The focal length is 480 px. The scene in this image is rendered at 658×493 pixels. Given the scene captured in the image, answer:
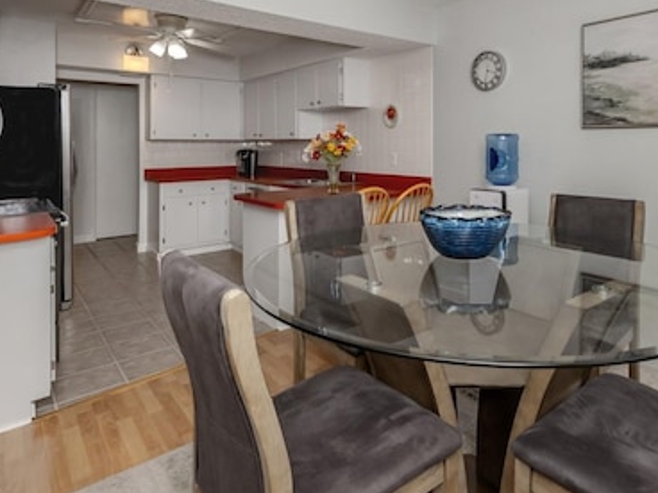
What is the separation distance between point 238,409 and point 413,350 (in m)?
0.42

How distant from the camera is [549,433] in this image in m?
1.17

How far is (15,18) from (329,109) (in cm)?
279

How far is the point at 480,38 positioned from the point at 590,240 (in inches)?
71.4

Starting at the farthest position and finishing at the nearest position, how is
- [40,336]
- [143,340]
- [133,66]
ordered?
[133,66]
[143,340]
[40,336]

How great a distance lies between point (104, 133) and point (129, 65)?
1.40 m

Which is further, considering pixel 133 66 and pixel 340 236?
pixel 133 66

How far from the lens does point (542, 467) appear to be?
3.62ft

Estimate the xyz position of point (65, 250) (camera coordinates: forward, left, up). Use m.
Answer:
(3.72, 1.94, -0.01)

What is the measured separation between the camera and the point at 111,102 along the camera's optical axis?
241 inches

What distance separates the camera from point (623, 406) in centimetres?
125

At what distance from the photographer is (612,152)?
2.67 meters

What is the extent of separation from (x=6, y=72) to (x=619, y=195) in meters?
4.60

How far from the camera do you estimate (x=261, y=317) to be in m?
3.56

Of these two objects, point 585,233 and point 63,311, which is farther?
point 63,311

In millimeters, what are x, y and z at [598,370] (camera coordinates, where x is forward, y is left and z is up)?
(1705, -964, -435)

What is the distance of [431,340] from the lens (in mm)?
1225

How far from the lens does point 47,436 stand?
226 centimetres

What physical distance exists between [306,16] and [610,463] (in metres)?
2.79

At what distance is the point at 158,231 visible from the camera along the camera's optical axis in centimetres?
559

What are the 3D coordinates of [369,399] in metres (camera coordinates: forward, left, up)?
(1.31, -0.11, -0.39)

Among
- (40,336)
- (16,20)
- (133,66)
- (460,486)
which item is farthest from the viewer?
(133,66)

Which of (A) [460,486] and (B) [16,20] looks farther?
(B) [16,20]
